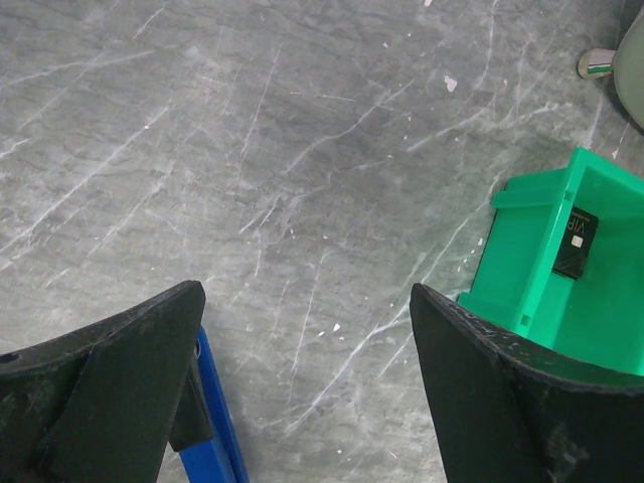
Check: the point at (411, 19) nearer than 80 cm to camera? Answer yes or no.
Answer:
yes
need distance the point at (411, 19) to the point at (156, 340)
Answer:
approximately 31.8 cm
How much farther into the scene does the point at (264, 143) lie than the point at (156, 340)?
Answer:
approximately 18.6 cm
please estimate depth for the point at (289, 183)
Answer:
approximately 30.0 cm
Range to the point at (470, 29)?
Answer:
approximately 32.9 cm
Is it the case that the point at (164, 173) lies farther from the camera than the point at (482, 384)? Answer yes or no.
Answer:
yes
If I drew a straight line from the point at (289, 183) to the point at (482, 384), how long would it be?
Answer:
approximately 23.3 cm
